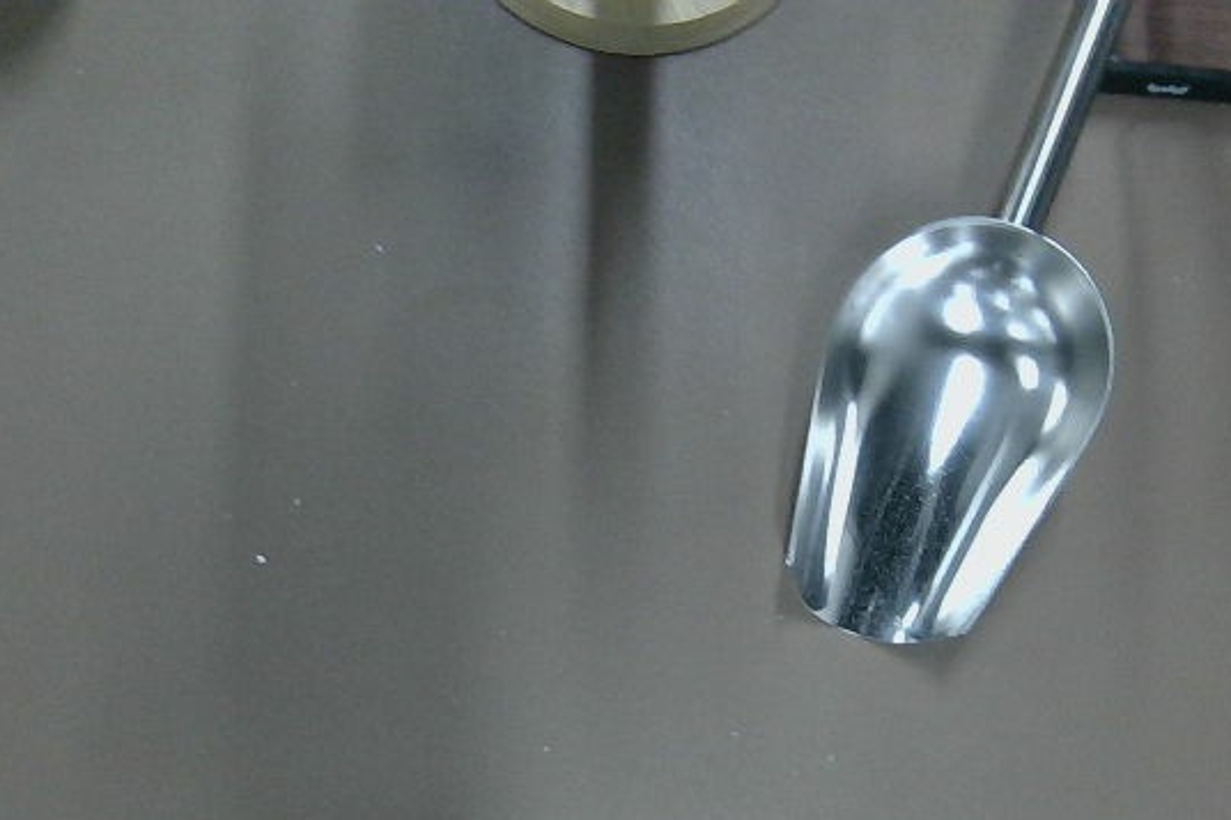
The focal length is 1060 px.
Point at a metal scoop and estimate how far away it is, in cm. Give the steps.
Pixel: (963, 389)
Edges: (855, 285), (1109, 346)
Span in pixels = sqrt((1109 - 855)^2 + (346 - 285)^2) = 261 px
Real span: about 8.9 cm
Depth = focal length * real span / span in pixels = 1060 * 8.9 / 261 = 36.1 cm
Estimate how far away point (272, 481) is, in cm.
37.5
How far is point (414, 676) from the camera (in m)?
0.37
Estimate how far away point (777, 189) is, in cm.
40.0
